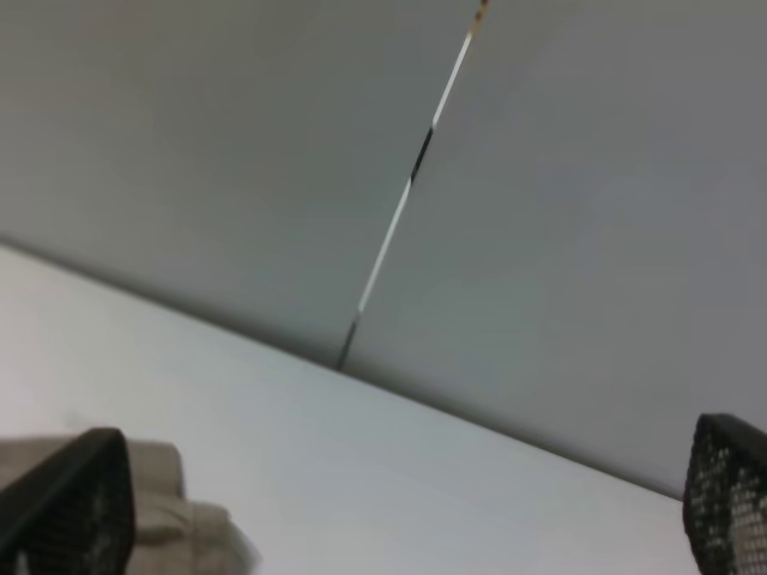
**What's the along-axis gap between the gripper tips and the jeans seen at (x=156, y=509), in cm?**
approximately 25.9 cm

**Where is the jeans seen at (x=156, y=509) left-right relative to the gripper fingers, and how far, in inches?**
left by 5.5 in

